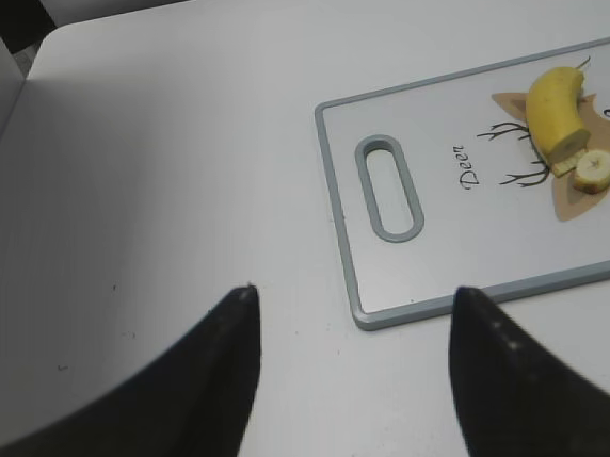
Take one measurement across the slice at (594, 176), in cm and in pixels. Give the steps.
Real span ~ 3.3 cm
Opposite edges: (593, 192), (598, 149)
Apparent span = sqrt((598 - 593)**2 + (192 - 149)**2) = 43 px
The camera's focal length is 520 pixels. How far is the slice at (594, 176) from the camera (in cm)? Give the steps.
Depth = focal length * real span / apparent span = 520 * 3.3 / 43 = 39.9 cm
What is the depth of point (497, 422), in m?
0.088
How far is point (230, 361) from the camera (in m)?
0.095
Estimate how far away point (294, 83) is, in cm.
50.6
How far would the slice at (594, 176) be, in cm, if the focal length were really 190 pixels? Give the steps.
Depth = focal length * real span / apparent span = 190 * 3.3 / 43 = 14.6 cm
